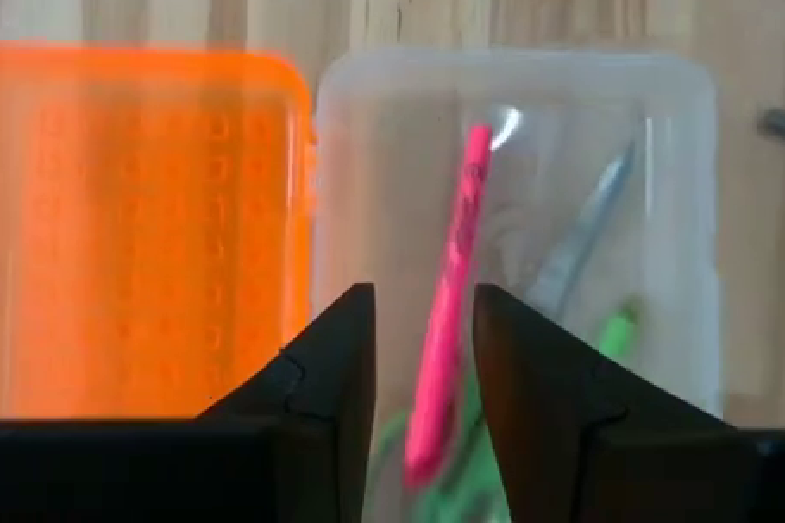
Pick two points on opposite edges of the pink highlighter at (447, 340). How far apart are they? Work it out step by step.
Actual size ~ 13.7 cm
Edges: (419, 487), (489, 126)
Apparent size = sqrt((489 - 419)**2 + (487 - 126)**2) = 368 px
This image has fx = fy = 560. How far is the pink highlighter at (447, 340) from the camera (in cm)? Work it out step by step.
Distance = focal length * actual size / apparent size = 560 * 13.7 / 368 = 20.8 cm
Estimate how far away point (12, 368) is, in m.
0.221
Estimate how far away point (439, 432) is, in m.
0.204
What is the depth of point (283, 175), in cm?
22.5
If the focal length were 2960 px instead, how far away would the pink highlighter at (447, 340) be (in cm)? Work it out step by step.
Distance = focal length * actual size / apparent size = 2960 * 13.7 / 368 = 110.2 cm
